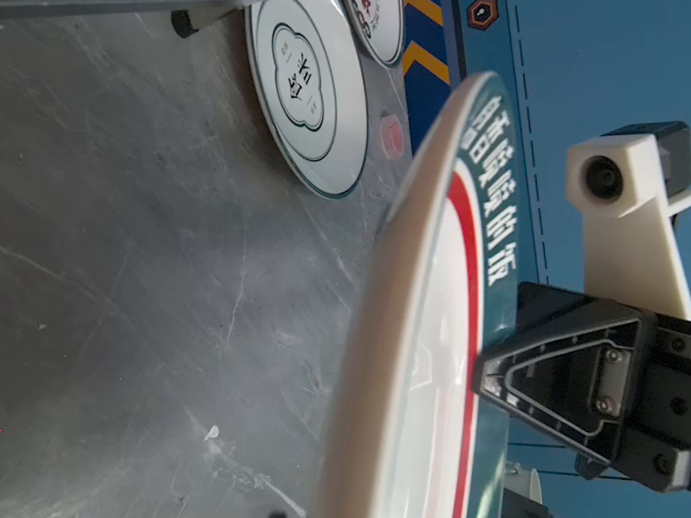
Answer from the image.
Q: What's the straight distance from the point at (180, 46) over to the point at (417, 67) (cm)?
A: Estimated: 53.3 centimeters.
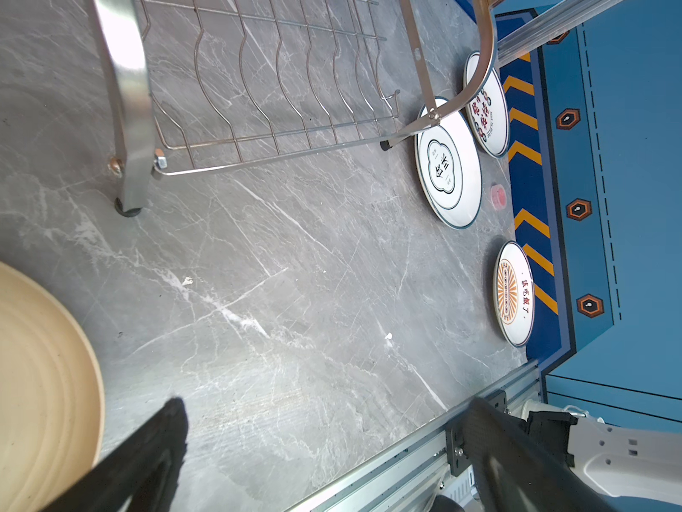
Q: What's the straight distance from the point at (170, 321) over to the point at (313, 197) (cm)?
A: Estimated: 17.4 centimeters.
